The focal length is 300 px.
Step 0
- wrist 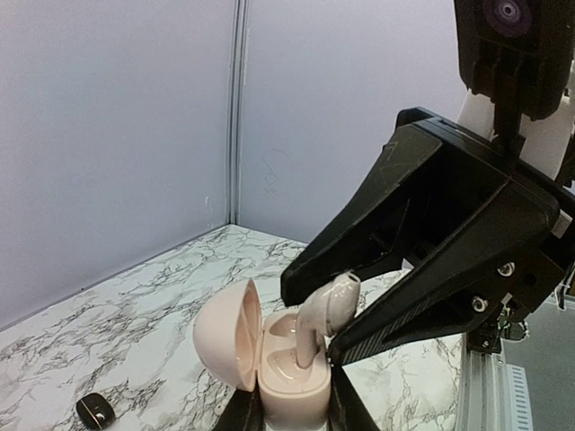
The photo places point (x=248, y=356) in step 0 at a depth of 7.5 cm.
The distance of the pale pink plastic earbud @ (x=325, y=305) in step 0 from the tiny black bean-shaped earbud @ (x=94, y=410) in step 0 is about 37.5 cm.
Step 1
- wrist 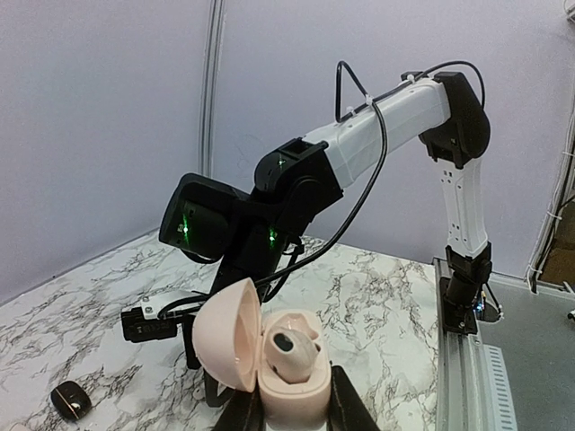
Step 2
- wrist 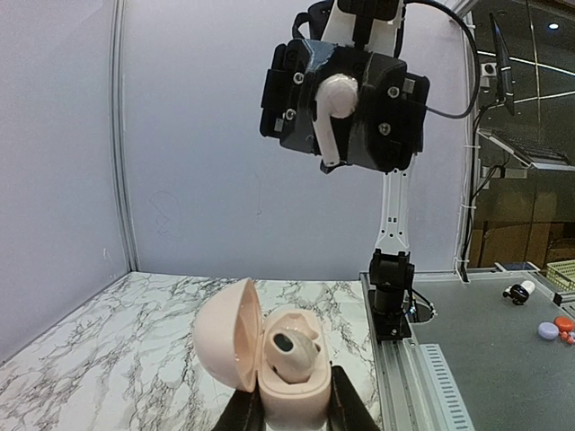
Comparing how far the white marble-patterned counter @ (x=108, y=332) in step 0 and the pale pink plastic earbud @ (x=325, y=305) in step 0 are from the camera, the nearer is the pale pink plastic earbud.
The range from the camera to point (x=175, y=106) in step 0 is 70.3 cm.
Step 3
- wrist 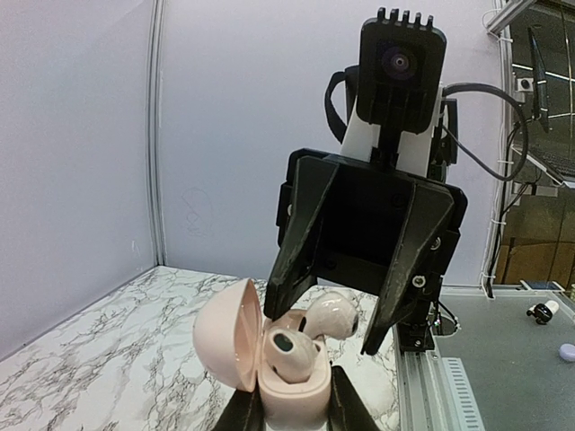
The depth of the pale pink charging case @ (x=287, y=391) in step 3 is 7.0 cm.
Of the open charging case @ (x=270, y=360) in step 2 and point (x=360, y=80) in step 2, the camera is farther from point (x=360, y=80) in step 2.
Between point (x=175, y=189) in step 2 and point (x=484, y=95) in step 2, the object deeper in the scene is point (x=175, y=189) in step 2.
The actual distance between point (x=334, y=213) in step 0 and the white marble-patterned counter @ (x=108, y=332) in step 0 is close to 64.0 cm.
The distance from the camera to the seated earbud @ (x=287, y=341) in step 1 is 7.7 cm.
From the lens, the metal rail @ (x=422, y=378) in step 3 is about 43.0 cm away.
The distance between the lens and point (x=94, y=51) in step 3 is 58.8 cm.
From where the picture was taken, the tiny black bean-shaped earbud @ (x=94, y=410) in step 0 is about 26.5 cm away.
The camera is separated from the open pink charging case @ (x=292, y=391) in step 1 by 6.9 cm.
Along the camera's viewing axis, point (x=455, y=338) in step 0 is 46.7 cm out.
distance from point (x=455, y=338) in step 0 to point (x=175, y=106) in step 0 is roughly 81.6 cm
